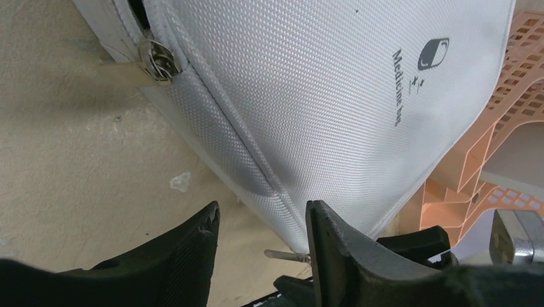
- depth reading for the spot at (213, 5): 9.9 cm
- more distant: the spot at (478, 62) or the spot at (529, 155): The spot at (529, 155)
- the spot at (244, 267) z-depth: 32.1 cm
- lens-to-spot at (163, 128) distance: 19.6 cm
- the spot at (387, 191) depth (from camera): 21.6 cm
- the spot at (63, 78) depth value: 15.3 cm
